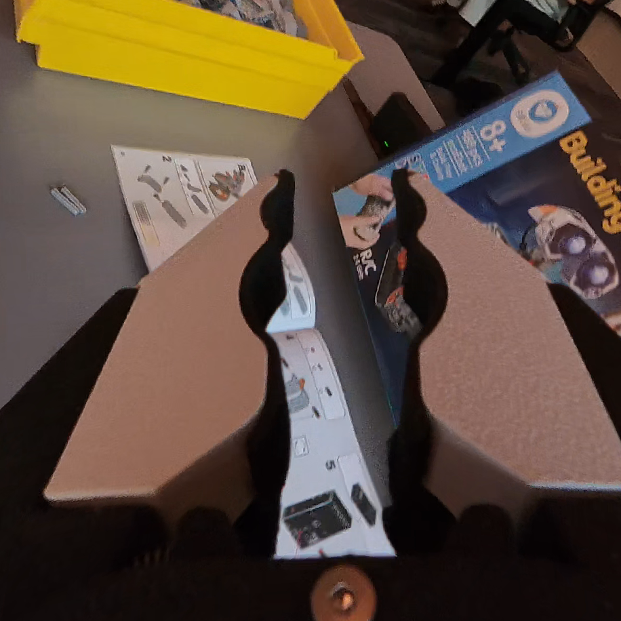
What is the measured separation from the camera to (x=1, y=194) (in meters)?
0.374

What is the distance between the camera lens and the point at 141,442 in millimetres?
74

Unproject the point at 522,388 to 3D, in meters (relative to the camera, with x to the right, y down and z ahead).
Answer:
(0.030, 0.010, 0.076)

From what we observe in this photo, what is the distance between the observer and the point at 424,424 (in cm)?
7.4

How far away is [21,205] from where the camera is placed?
0.378 metres

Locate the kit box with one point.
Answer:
[582,275]

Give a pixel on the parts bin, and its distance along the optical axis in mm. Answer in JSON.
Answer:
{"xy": [188, 55], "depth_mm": 461}

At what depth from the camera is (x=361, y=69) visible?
0.722 m

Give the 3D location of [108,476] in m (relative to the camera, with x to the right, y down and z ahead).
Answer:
(-0.023, 0.018, 0.071)

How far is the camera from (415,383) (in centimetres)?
7.8

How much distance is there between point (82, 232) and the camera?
0.389 m

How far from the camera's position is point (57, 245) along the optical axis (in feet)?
1.234
